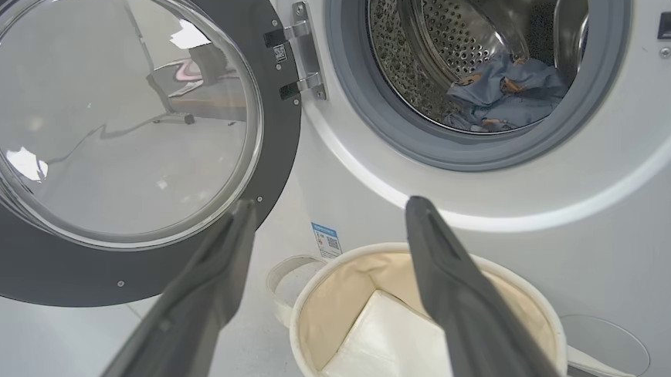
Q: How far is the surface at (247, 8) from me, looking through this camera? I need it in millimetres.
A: 452 mm
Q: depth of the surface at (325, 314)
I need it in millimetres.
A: 534 mm
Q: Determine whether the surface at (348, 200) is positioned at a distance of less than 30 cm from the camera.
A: No
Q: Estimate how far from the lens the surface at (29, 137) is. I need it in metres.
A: 0.360 m
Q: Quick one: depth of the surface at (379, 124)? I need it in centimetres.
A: 54.1 cm
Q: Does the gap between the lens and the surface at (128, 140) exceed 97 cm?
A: No
